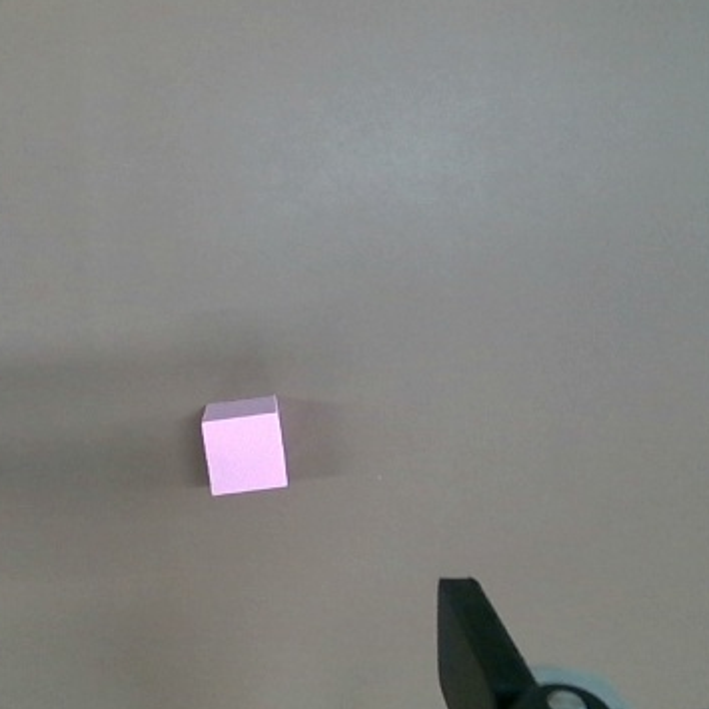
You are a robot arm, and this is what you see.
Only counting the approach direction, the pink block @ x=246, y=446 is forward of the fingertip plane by 43.3 centimetres.
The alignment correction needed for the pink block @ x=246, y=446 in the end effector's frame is 0.2 centimetres right and 9.5 centimetres down.
